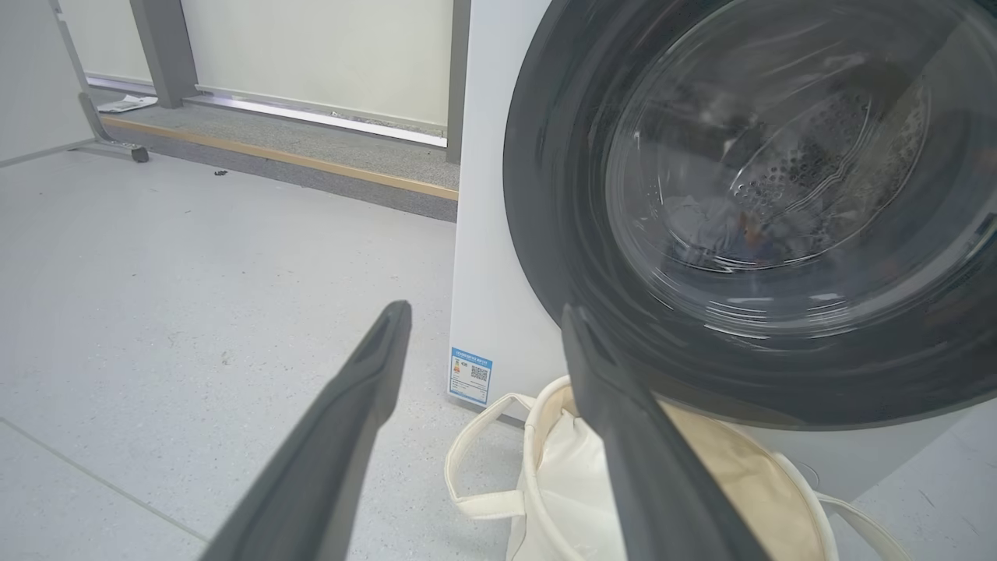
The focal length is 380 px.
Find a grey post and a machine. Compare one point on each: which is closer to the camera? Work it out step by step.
Grey post: pixel (160, 22), depth ≈ 111.6 cm
Machine: pixel (728, 166), depth ≈ 34.6 cm
Compare the depths: 34.6 < 111.6
Closer: machine
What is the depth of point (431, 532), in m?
0.451
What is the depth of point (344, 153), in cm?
103.8
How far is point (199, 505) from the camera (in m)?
0.414
